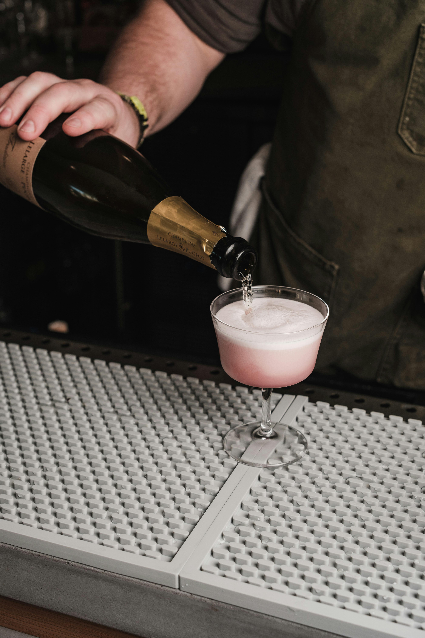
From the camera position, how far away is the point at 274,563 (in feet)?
1.75

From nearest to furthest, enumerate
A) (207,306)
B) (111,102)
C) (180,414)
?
(180,414) < (111,102) < (207,306)

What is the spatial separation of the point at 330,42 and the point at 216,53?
1.26 feet

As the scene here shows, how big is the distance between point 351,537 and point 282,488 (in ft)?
0.31

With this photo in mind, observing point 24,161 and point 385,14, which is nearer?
point 24,161

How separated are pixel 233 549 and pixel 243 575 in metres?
0.03

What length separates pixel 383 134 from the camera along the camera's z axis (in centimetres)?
105

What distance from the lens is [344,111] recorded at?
1.07m

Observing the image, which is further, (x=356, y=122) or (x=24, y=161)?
(x=356, y=122)

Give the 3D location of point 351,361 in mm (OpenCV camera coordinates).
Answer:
(290, 88, 1258)

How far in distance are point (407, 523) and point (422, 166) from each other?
0.66 meters

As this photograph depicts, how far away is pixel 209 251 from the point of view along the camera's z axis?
0.73 meters

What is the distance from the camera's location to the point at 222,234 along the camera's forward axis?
0.72 m

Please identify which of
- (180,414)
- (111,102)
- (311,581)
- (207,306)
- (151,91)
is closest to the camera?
(311,581)

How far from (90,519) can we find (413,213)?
2.54ft

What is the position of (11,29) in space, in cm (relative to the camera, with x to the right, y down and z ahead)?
(-81, -117, 245)

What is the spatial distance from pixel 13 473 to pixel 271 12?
1027mm

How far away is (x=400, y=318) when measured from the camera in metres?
1.16

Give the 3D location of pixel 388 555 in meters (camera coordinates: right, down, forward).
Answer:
(0.16, 0.21, 0.54)

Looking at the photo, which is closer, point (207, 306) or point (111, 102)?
point (111, 102)

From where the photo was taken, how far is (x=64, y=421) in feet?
2.49

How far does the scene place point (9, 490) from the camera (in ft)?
2.08

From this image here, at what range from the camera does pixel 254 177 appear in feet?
4.43
